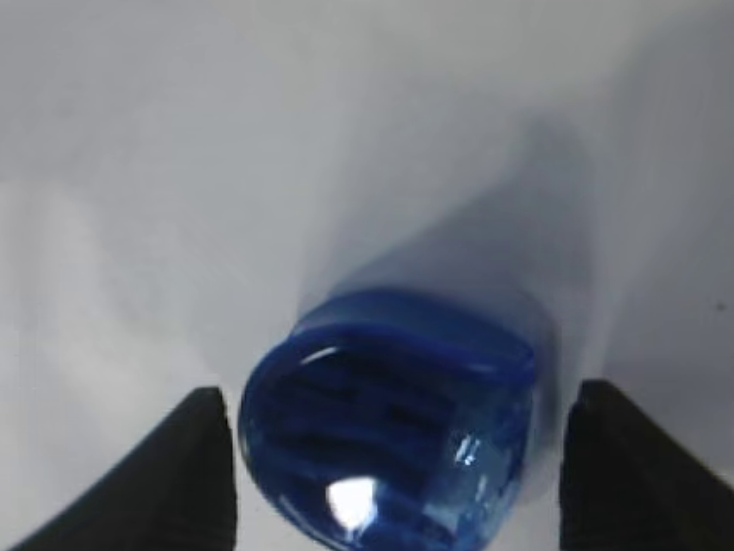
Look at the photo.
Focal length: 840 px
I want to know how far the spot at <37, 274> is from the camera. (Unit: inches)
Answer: 5.7
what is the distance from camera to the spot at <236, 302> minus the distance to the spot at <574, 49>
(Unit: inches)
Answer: 1.0
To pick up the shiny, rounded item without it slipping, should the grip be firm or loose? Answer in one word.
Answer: Firm
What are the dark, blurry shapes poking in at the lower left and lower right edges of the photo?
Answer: Gripper fingers
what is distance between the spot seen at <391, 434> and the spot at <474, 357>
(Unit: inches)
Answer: 0.6
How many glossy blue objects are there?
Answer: Just one
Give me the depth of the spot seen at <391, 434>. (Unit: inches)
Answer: 4.6
